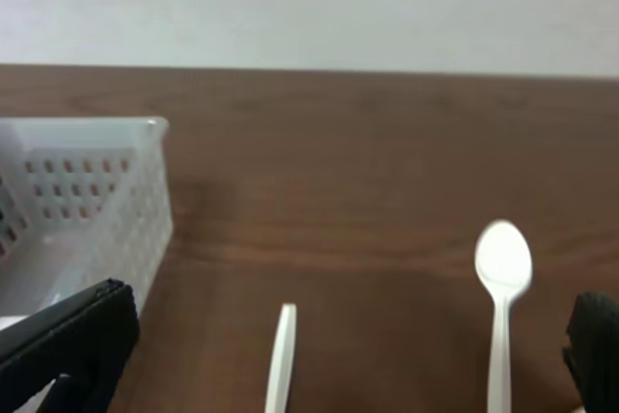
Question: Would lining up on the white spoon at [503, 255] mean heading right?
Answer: yes

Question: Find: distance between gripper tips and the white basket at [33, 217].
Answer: 34.3 cm.

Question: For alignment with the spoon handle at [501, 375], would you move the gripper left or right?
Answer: It's right for the spoon handle at [501, 375].

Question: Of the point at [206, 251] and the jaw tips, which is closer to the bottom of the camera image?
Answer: The jaw tips are closer to the bottom edge than the point at [206, 251].

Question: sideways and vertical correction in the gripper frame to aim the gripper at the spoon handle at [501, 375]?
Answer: The alignment correction needed for the spoon handle at [501, 375] in the gripper's own frame is 8.5 cm right and 15.0 cm down.

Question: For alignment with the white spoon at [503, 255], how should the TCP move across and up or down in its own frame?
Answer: The alignment correction needed for the white spoon at [503, 255] in the gripper's frame is 11.0 cm right and 13.3 cm down.

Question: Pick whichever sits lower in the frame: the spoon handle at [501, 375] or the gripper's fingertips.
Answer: In the frame, the spoon handle at [501, 375] appears lower than the gripper's fingertips.

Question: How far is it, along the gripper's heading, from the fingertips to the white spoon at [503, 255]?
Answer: Approx. 20.1 cm.

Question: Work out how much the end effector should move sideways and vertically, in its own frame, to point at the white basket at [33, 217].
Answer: Move the gripper 23.7 cm left and 11.5 cm down.

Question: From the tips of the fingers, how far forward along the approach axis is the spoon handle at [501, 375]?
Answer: 11.3 cm ahead.

